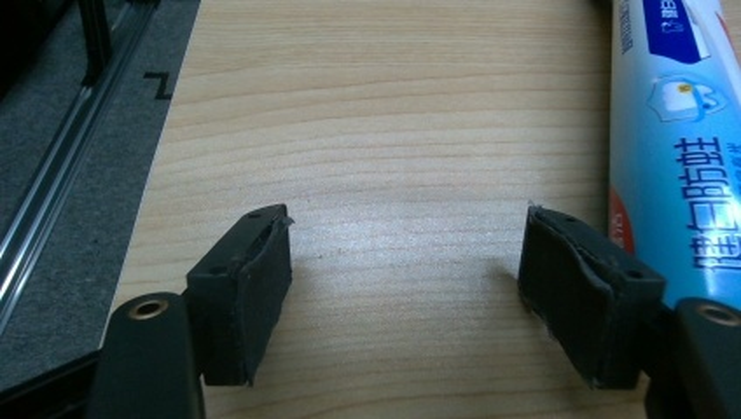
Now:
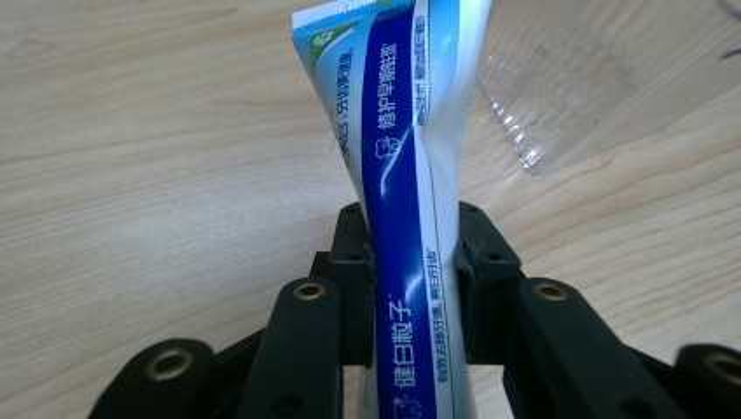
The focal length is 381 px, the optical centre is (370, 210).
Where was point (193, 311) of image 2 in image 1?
[497, 72]
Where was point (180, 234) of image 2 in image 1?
[488, 15]
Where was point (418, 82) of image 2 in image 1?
out of view
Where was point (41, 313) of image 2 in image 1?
[356, 38]
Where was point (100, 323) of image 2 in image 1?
[406, 58]
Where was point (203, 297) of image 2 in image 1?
[508, 64]
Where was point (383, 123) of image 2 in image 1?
out of view
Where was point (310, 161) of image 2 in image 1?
out of view
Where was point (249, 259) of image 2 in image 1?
[557, 47]
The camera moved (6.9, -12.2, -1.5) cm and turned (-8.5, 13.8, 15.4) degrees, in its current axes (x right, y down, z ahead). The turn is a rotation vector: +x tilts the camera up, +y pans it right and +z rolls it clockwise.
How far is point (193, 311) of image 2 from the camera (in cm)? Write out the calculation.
Match in image 1: (497, 72)
Lens distortion: small
Without the rotation = (497, 72) rotated by (8.5, -13.8, -15.4) degrees = (358, -7)
Disparity in y = -7 - 311 = -318 px
Pixels from centre = -7 - 210 = -217 px
Depth = (focal length × move down - pixels from centre × move ahead) / disparity = (381 × (-12.2) - (-217) × (-1.5)) / (-318) = (-4648.2 - 325.5) / (-318) = -4973.7 / (-318) = 15.6 cm
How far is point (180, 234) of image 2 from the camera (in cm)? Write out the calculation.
Match in image 1: (488, 15)
Lens distortion: small
Without the rotation = (488, 15) rotated by (8.5, -13.8, -15.4) degrees = (333, -70)
Disparity in y = -70 - 234 = -304 px
Pixels from centre = -70 - 210 = -280 px
Depth = (focal length × move down - pixels from centre × move ahead) / disparity = (381 × (-12.2) - (-280) × (-1.5)) / (-304) = (-4648.2 - 420) / (-304) = -5068.2 / (-304) = 16.7 cm
